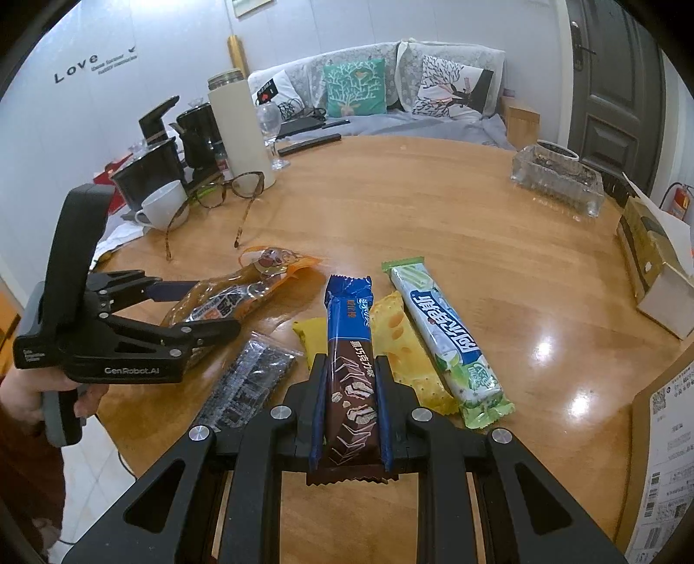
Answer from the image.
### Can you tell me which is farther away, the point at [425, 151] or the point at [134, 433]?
The point at [425, 151]

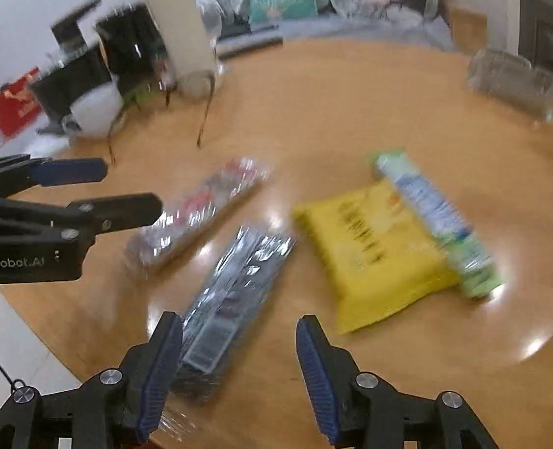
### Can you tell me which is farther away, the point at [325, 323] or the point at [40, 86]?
The point at [40, 86]

